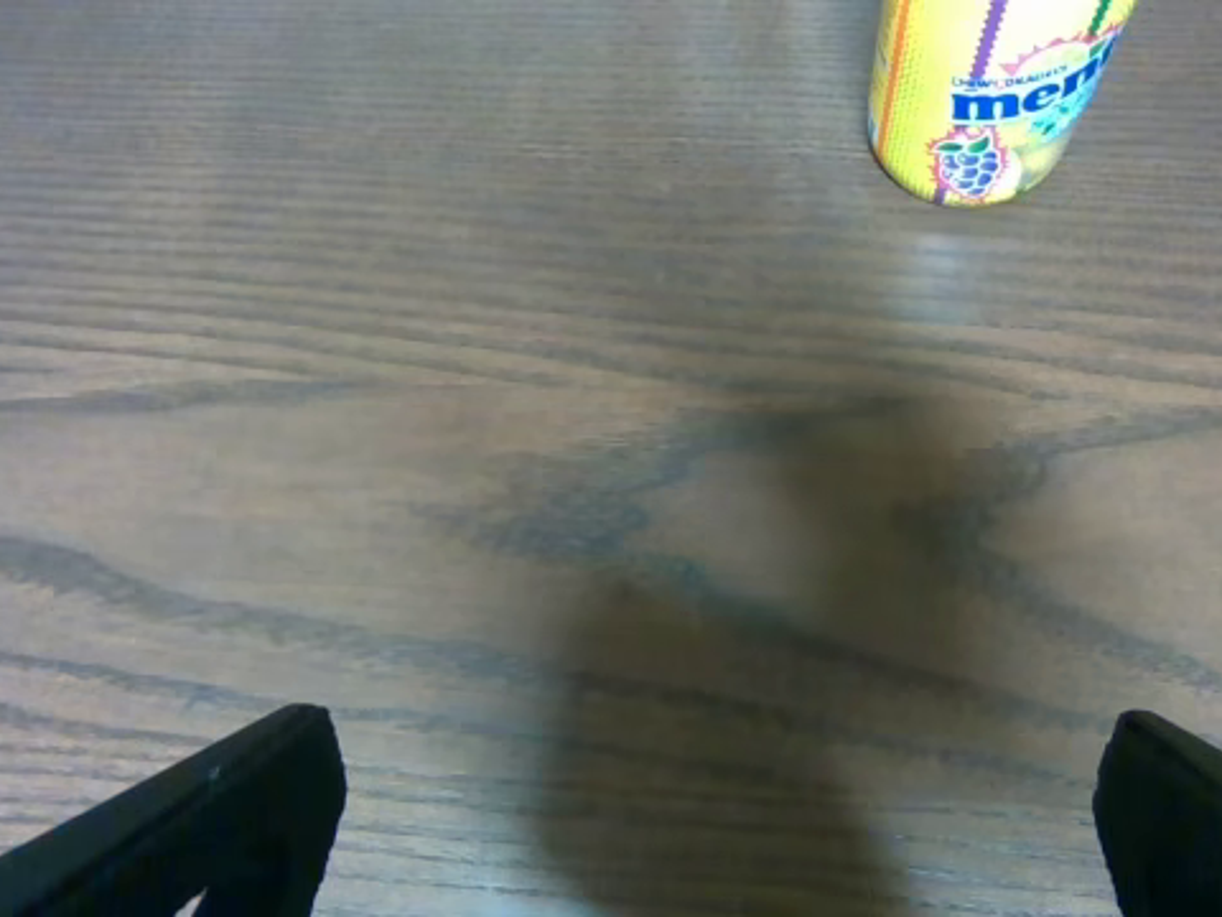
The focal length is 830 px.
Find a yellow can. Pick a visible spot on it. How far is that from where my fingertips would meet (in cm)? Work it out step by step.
Where the fingertips would meet: at (702, 751), depth ≈ 9.5 cm
Yellow can: at (991, 64), depth ≈ 18.6 cm
Forward = object depth − fingertip depth = 18.6 − 9.5 = 9.1 cm
Right of the fingertips ≈ 6.4 cm
Down from the fingertips ≈ -12.3 cm
Total distance = √(forward² + right² + down²) = √(9.1² + 6.4² + (-12.3)²) = 16.6 cm
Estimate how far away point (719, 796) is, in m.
0.18
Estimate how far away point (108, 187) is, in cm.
25.3
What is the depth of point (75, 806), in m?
0.19
